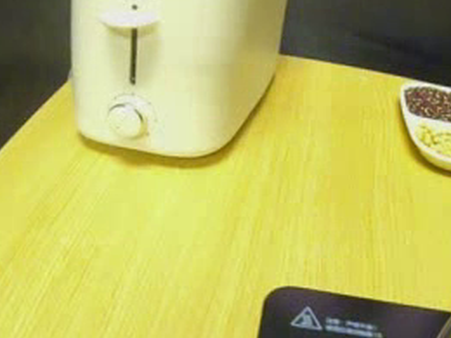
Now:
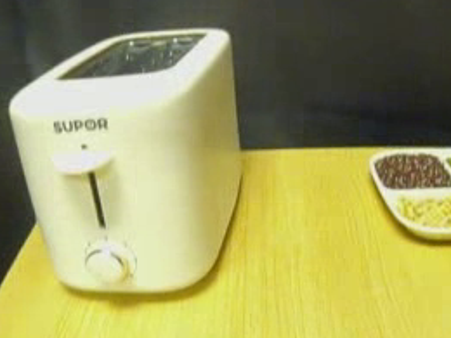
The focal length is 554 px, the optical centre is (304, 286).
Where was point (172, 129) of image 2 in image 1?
[221, 9]
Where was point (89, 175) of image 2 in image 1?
[132, 33]
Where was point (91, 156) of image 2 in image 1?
[138, 16]
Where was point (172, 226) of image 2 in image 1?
[198, 97]
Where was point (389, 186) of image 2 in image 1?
[414, 112]
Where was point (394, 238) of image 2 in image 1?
[407, 158]
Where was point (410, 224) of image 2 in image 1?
[425, 149]
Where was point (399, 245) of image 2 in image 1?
[410, 166]
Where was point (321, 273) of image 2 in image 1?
[327, 174]
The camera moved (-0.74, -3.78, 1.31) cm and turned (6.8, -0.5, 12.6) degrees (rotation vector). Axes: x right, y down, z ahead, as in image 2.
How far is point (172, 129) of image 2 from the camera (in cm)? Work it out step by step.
Same point in image 1: (221, 9)
Lens distortion: too large to triangulate
Depth by eye ≈ 29.9 cm
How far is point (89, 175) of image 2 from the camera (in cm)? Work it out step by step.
Same point in image 1: (132, 33)
Lens distortion: too large to triangulate
Depth by eye ≈ 30.6 cm
